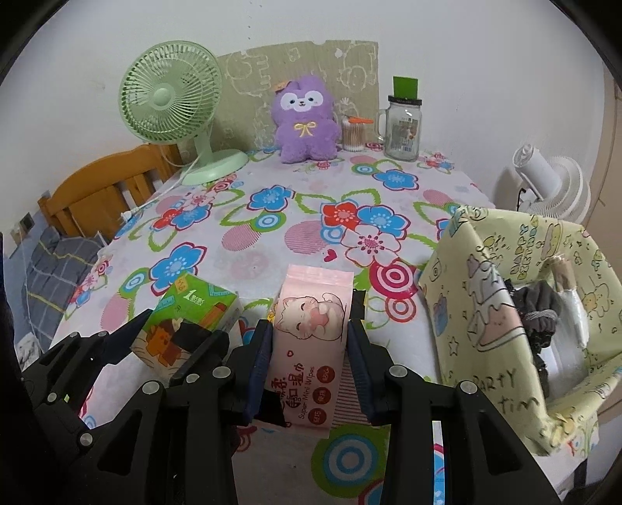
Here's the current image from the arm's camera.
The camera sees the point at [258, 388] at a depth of 82 millimetres.
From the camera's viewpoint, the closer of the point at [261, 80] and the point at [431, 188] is the point at [431, 188].
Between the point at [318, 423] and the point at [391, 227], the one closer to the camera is the point at [318, 423].
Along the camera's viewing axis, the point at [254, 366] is 83 millimetres out.
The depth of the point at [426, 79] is 414 millimetres.
